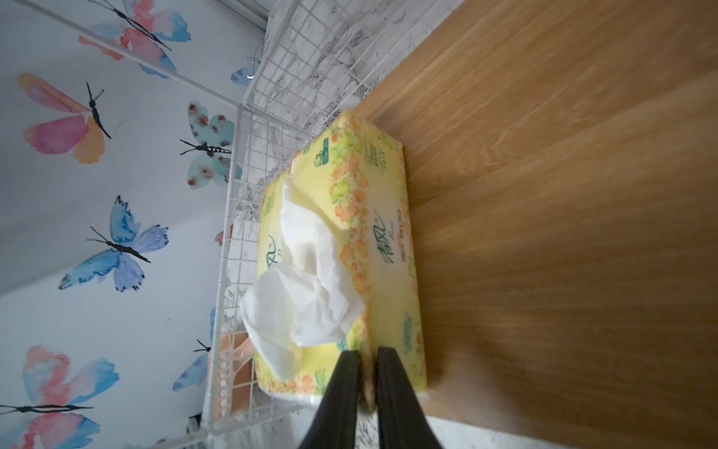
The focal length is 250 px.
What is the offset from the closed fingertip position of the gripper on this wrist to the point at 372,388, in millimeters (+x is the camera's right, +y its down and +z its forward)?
(3, 4, -7)

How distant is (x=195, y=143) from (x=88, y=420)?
0.431 m

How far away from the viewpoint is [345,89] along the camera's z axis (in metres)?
0.239

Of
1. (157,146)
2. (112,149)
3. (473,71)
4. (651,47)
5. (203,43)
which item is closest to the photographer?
(651,47)

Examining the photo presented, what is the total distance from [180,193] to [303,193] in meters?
0.430

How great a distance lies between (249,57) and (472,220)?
57.2cm

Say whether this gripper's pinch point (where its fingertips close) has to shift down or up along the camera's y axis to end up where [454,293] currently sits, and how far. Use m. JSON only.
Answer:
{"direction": "up", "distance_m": 0.020}

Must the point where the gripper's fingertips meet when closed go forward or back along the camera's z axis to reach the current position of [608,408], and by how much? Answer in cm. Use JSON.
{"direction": "back", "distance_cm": 1.9}

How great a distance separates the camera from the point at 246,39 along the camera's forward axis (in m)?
0.503

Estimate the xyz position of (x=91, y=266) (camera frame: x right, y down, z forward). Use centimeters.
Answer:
(-40.9, 6.2, 38.0)

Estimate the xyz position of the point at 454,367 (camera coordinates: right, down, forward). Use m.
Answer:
(0.042, 0.061, 0.113)

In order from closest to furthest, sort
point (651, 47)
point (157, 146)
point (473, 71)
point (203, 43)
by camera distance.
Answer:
point (651, 47) < point (473, 71) < point (157, 146) < point (203, 43)

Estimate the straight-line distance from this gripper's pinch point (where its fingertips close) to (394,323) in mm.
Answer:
22

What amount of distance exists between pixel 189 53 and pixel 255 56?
117 millimetres

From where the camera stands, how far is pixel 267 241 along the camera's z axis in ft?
0.487

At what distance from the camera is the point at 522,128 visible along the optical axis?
0.353ft

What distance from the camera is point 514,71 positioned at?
11.4cm

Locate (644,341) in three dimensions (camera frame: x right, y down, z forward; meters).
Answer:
(0.083, 0.032, 0.073)

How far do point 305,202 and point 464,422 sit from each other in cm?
11.6

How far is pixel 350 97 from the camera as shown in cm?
23.0

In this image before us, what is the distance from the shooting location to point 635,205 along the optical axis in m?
0.079

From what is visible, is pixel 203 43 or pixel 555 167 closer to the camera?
pixel 555 167

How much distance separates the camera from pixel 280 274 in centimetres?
11.6

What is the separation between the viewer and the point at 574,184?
9.1 centimetres

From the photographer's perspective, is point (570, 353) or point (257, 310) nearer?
point (570, 353)

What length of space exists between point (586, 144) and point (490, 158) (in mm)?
33

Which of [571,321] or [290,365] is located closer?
[571,321]
